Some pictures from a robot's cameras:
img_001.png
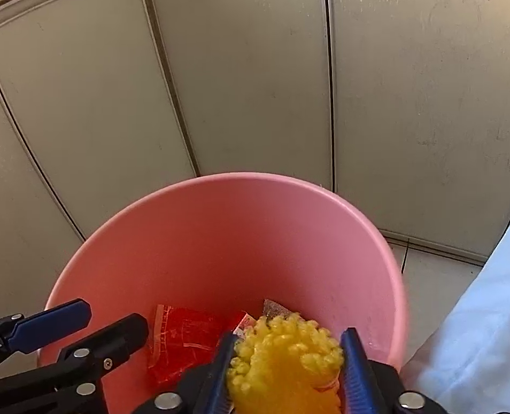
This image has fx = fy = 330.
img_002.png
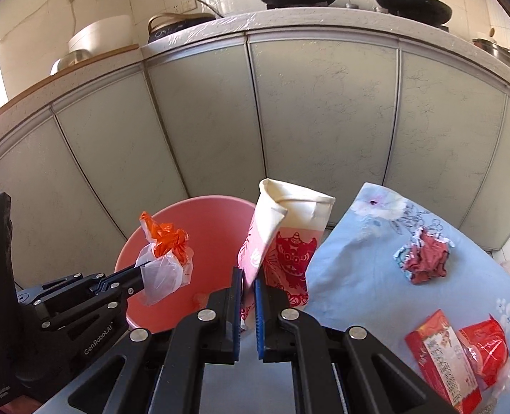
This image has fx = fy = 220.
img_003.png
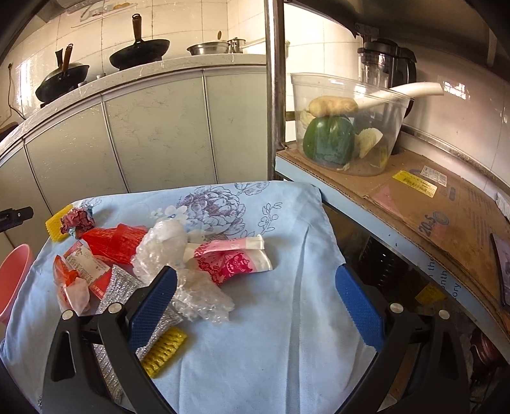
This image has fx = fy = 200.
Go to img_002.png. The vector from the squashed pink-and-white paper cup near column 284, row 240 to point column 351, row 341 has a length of seventy-one millimetres.
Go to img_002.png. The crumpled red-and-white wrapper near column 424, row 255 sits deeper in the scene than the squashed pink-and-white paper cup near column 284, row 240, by forty-five millimetres.
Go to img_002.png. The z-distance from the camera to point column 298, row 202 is one hundred fourteen millimetres.
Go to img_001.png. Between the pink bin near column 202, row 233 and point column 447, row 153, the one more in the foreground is the pink bin near column 202, row 233.
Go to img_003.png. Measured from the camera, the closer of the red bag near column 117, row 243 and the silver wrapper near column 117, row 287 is the silver wrapper.
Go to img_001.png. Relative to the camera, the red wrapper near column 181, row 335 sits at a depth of two hundred seventy-three millimetres.
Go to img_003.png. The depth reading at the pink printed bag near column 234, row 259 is two hundred millimetres.
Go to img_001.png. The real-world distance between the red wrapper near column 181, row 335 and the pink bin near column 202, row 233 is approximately ninety-three millimetres.
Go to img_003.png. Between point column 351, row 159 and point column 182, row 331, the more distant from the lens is point column 351, row 159.
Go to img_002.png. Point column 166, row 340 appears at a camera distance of sixty-six millimetres.
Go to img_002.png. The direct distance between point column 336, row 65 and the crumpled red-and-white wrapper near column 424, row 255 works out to four hundred eighty-eight millimetres.
